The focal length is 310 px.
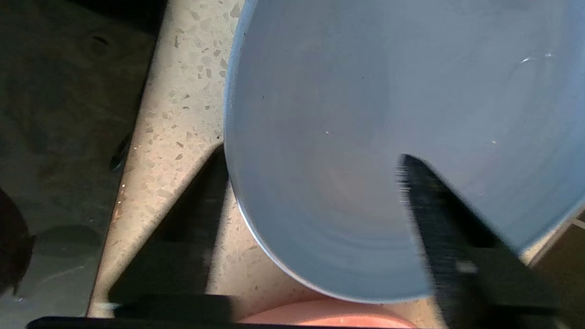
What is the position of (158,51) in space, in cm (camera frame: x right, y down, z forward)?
(-5.0, -4.2, 11.3)

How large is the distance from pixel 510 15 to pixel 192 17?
149 millimetres

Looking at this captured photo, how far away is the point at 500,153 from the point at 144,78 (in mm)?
199

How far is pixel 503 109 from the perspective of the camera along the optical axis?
17.5 cm

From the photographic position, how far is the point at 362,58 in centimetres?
13.2

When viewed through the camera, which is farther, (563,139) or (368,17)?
(563,139)

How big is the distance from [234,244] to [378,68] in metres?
0.108

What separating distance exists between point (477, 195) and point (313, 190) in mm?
117

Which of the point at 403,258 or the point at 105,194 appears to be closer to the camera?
the point at 105,194

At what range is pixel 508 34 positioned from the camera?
154 mm

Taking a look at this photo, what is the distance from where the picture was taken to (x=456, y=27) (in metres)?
0.141

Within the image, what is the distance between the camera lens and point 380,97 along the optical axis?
0.143m

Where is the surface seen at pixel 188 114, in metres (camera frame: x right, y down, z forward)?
(-0.042, -0.020, 0.124)

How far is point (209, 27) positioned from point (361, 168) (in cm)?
9.3

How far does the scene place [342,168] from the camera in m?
0.149

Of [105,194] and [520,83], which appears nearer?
[105,194]

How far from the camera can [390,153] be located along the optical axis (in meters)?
0.157

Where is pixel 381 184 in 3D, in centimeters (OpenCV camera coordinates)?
(4.7, 1.1, 16.1)

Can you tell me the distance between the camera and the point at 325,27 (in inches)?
4.76

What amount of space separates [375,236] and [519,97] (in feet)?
0.376

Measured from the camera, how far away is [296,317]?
6.36 inches
